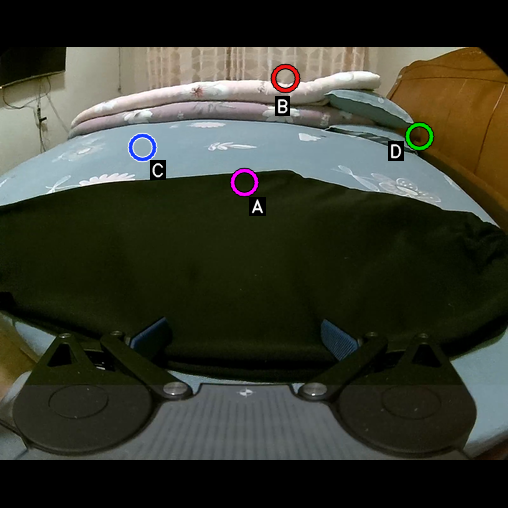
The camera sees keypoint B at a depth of 182cm.
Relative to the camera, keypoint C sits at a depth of 54cm.
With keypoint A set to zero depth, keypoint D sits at 46cm.
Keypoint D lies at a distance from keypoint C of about 114cm.
